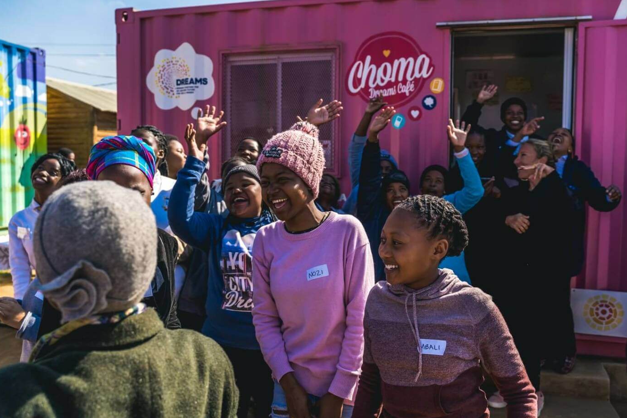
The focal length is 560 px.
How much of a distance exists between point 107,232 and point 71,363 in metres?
0.26

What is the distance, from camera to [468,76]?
29.6 feet

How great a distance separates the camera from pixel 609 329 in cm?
467

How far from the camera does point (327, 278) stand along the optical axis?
2224 mm

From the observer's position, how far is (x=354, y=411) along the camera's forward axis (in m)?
2.05

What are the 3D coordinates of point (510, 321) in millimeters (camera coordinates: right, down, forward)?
(1414, 806, 4044)

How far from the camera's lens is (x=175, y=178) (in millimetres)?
4556

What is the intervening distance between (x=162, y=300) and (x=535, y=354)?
2855 mm

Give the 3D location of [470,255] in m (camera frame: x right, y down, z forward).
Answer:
(1.18, 0.35, 4.22)

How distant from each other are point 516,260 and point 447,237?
87.0 inches

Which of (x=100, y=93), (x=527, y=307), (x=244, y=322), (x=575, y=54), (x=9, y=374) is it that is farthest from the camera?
(x=100, y=93)

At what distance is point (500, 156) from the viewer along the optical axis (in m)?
4.87

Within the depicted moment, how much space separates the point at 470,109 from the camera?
16.4 ft

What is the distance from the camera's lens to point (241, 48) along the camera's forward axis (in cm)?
547

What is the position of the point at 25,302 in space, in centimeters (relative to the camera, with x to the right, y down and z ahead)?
(-109, 36, 212)

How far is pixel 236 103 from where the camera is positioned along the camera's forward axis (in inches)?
222

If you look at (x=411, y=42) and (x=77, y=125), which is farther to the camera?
(x=77, y=125)

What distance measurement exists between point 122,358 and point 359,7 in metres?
4.66

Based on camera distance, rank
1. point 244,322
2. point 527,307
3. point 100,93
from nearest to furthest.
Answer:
point 244,322, point 527,307, point 100,93

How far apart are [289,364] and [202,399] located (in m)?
1.06

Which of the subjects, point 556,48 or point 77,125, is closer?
point 556,48

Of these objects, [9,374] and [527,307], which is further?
[527,307]

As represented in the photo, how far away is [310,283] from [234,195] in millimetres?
809
